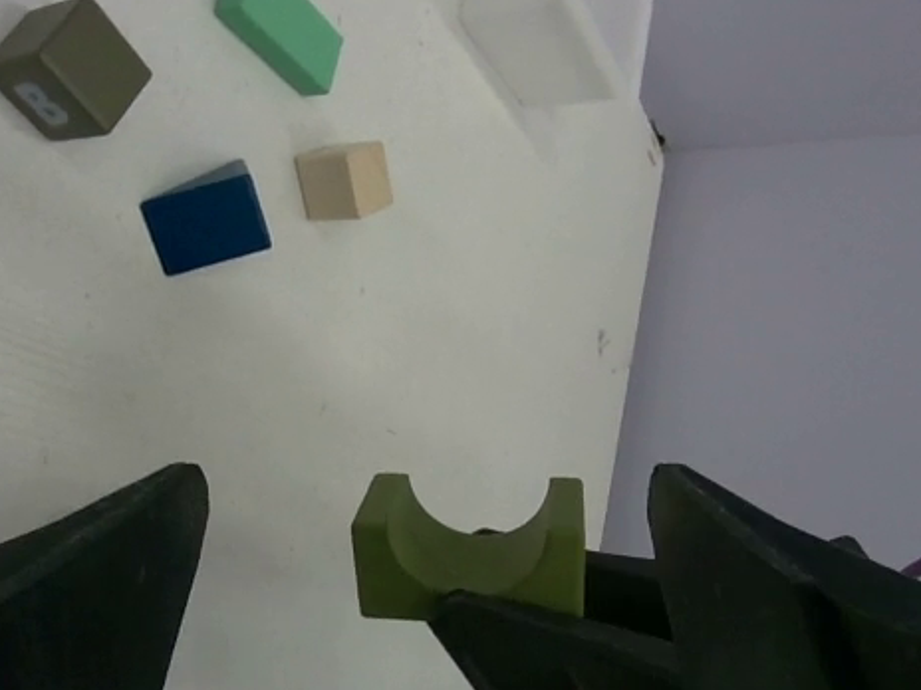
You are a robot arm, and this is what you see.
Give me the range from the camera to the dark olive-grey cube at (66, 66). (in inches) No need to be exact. 9
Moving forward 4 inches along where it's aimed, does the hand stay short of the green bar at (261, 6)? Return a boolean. true
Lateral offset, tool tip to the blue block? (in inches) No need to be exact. 3 to the left
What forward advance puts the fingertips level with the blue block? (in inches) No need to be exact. 6
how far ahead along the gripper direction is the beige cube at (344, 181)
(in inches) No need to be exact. 8
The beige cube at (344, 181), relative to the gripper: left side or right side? left
